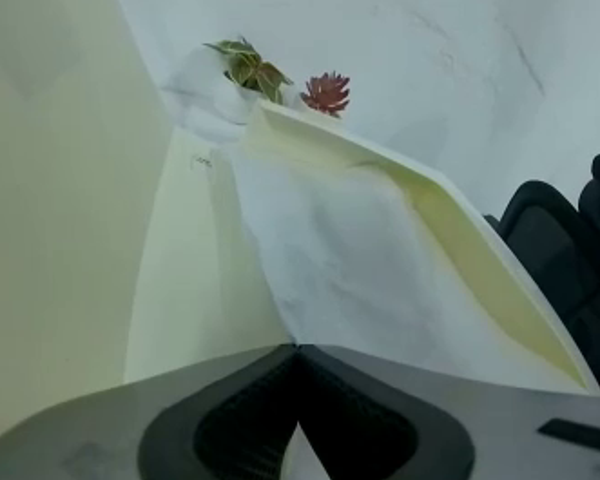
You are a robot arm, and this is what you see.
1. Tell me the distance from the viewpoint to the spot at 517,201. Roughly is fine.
Its depth is about 0.46 m.
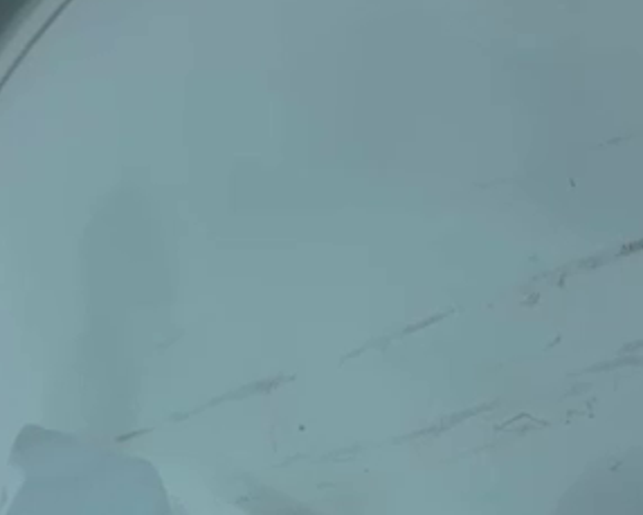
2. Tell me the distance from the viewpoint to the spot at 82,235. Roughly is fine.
Its depth is about 0.51 m.
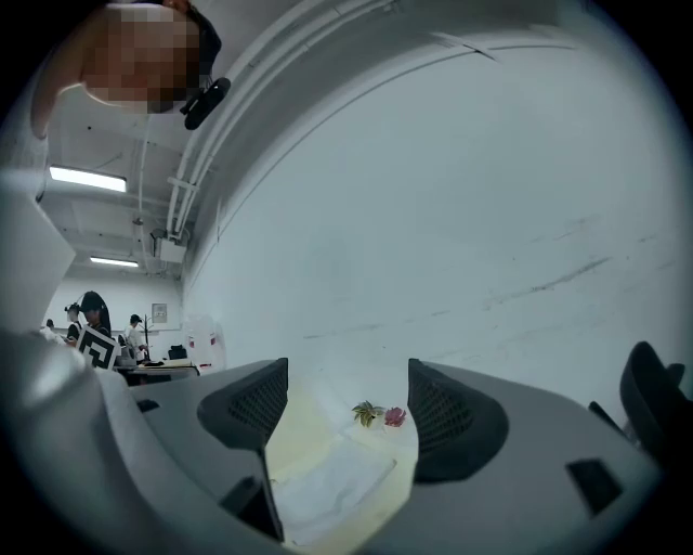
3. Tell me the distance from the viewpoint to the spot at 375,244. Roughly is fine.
Its depth is about 0.49 m.
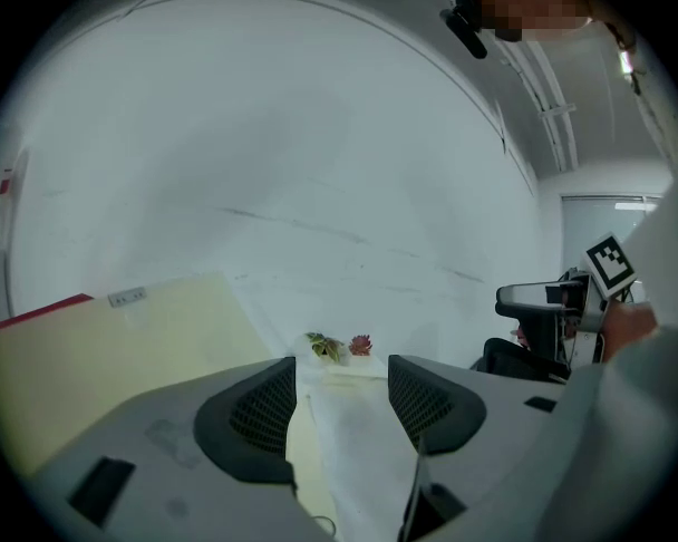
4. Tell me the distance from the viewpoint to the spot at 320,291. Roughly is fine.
Its depth is about 0.38 m.
